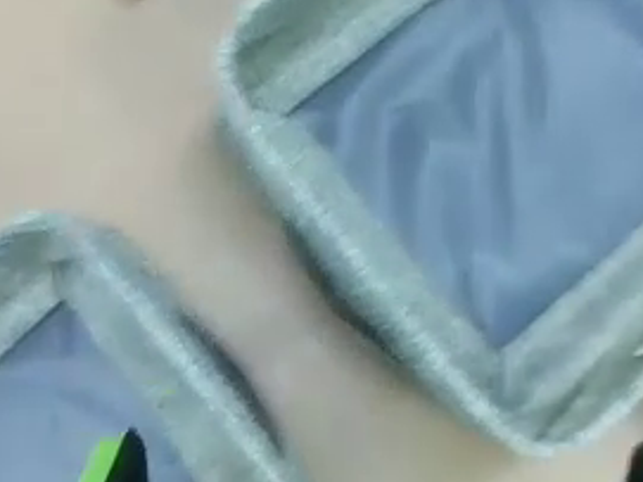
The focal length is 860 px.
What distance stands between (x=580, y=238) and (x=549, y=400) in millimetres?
88

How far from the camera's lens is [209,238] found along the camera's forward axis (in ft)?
1.290

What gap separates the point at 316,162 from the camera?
1.307ft

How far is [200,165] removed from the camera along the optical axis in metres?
0.395

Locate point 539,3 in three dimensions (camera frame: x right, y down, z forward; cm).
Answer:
(11.2, -12.2, 42.0)

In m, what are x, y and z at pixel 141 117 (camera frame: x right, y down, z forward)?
(-0.084, -0.058, 0.394)

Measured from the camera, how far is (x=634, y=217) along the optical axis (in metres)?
0.418

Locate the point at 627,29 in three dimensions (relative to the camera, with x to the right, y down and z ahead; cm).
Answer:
(15.9, -11.0, 41.9)

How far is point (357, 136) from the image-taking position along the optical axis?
16.47 inches

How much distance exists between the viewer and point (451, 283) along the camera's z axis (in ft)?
1.351

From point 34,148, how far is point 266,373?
152 mm

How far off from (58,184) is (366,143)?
14.9 centimetres

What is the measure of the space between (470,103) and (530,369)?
13.7 cm

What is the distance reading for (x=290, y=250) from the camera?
39.4cm

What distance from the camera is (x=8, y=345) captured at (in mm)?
374

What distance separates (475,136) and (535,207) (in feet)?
0.154

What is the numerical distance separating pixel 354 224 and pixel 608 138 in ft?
0.469

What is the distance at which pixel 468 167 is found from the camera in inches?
16.90
